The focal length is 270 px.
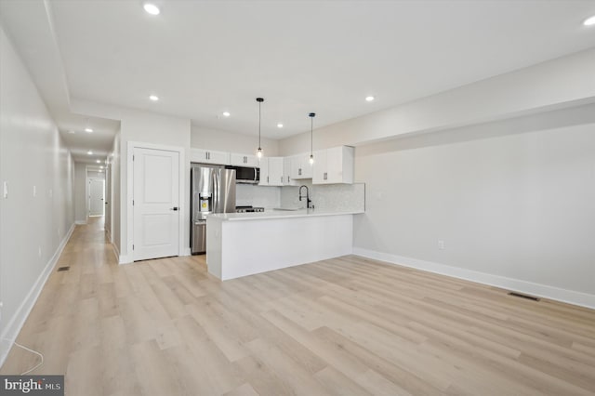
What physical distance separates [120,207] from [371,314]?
4.49 meters

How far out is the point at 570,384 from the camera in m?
1.73

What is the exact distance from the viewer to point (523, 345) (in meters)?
2.17

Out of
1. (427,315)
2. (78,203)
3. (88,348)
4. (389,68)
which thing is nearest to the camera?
(88,348)

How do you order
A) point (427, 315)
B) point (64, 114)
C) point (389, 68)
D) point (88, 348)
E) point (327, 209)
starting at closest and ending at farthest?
point (88, 348) < point (427, 315) < point (389, 68) < point (64, 114) < point (327, 209)

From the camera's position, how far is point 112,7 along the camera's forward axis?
2188 mm

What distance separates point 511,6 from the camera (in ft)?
7.09

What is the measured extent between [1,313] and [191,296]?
1.51 m

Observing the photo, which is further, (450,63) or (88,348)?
(450,63)

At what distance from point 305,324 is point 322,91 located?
3095mm

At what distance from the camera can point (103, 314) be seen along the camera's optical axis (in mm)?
2627

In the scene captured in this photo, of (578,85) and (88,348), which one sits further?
(578,85)

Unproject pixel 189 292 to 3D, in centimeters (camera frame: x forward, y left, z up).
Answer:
(324, 130, -113)

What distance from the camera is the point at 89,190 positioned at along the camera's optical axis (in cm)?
1416

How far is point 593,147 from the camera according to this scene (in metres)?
2.95

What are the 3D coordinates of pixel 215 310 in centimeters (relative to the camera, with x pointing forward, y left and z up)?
(272, 83, -114)

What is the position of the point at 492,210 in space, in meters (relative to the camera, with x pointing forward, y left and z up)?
(3.67, -2.65, -0.17)

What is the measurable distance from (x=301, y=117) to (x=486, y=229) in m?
3.52

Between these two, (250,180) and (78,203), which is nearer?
(250,180)

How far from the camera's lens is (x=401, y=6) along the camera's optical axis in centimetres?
216

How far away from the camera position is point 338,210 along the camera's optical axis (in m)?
5.49

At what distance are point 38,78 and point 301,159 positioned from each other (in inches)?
175

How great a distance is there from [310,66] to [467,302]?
10.7ft
